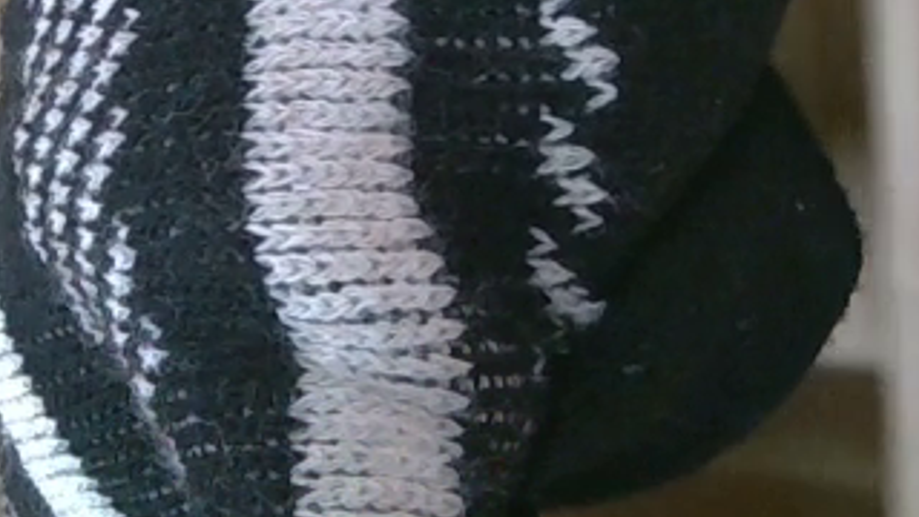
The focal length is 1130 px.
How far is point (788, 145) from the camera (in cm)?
8.7
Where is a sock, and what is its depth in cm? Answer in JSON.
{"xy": [403, 7], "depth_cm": 7.1}
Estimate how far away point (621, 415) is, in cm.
8.0
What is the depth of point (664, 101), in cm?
7.2
